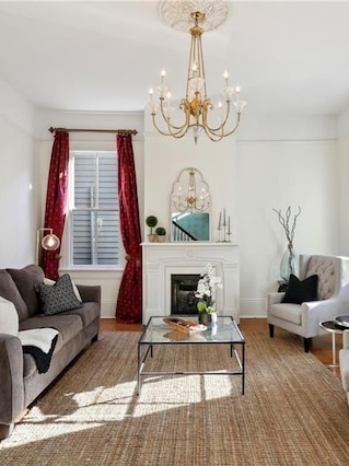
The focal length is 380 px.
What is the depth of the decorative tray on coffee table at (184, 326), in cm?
333.6
